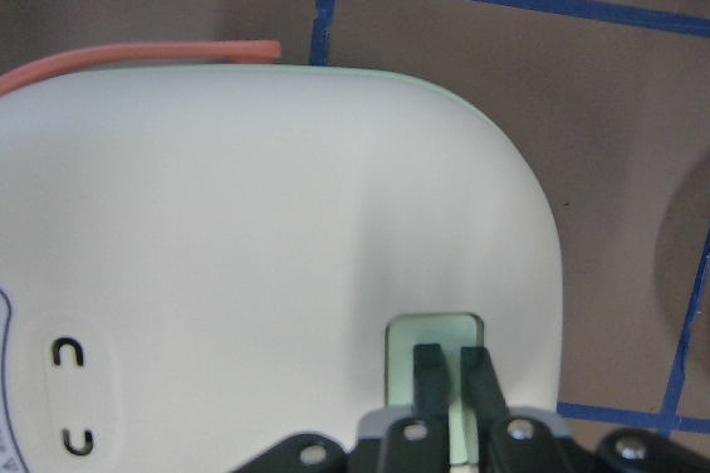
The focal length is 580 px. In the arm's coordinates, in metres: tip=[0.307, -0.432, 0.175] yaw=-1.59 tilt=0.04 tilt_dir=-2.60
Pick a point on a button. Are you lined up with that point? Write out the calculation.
Button: at (405, 339)
Spot straight below the gripper: (419, 232)
Gap right in the picture ≈ -0.012 m
Gap up in the picture ≈ 0.013 m (measured in the arm's xy plane; from this camera angle, the point appears below the landing spot)
Picture right, in the arm's axes = (cos(yaw), sin(yaw)) = (cos(-1.59), sin(-1.59)) = (-0.019, -1.000)
Picture up, in the arm's axes = (-sin(yaw), cos(yaw)) = (1.000, -0.019)
Move = gap right * picture right + gap up * picture up = -0.012 * (-0.019, -1.000) + 0.013 * (1.000, -0.019) = (0.013, 0.012) m
New position = tip + move = (0.307, -0.432) + (0.013, 0.012) = (0.320, -0.420) m
Distance to move = sqrt(0.013^2 + 0.012^2) = 0.018 m
Lined up (within 0.02 m)? 0.018 < 0.02, so yes
